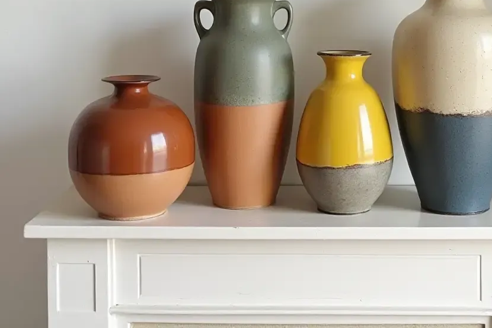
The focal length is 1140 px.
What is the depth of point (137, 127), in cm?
209.4
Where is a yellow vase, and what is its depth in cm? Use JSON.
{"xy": [345, 137], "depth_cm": 212.0}
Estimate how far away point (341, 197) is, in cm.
213.0
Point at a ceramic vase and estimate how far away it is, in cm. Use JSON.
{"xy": [456, 92], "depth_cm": 211.0}
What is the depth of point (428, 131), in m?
2.134
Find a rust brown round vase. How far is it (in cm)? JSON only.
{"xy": [131, 150], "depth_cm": 207.5}
